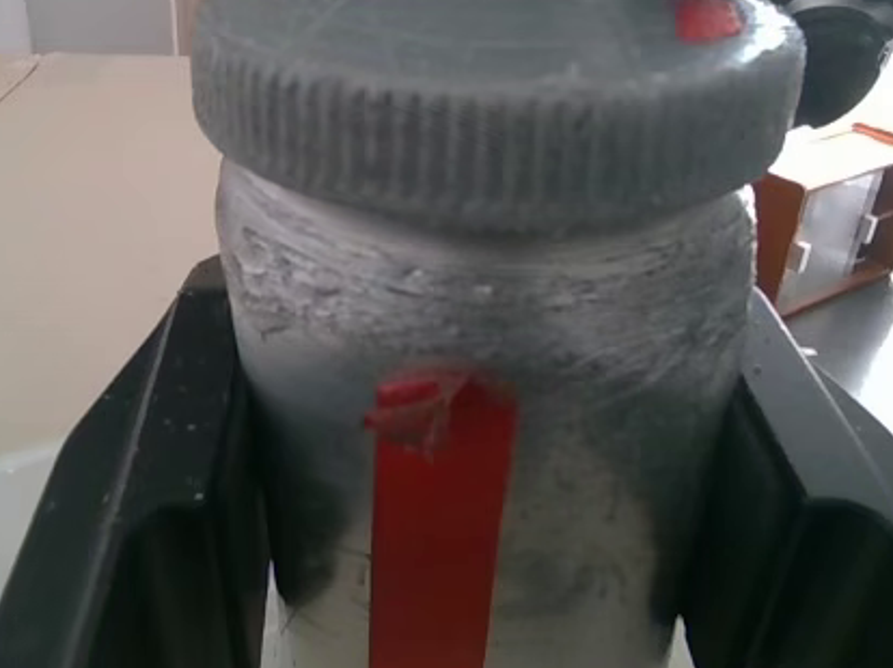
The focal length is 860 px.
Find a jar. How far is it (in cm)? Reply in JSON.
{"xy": [484, 406], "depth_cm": 5.8}
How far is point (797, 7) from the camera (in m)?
0.307
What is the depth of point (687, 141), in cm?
5.4
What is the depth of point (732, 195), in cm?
6.1
